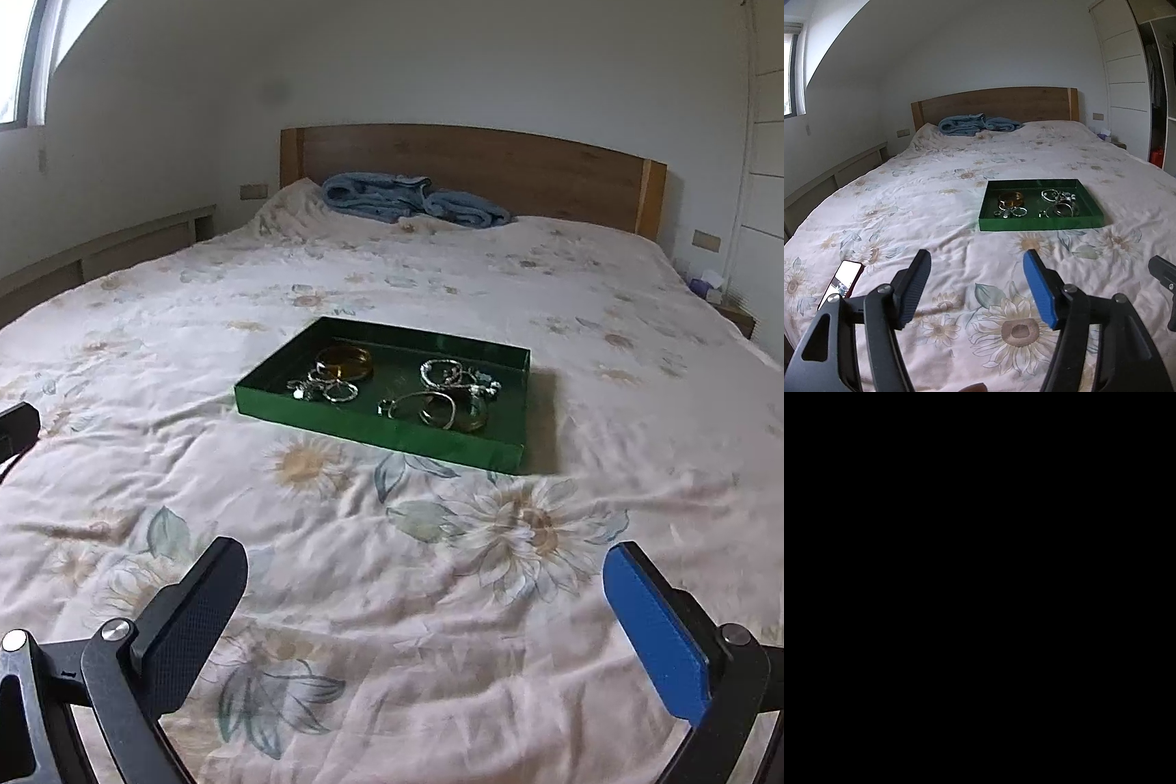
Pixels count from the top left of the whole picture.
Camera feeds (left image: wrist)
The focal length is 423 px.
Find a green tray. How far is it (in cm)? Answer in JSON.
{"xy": [376, 425], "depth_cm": 39.1}
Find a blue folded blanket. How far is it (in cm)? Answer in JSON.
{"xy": [410, 202], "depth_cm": 149.7}
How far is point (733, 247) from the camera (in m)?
1.643
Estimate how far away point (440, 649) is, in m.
0.233
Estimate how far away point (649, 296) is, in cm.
100.9
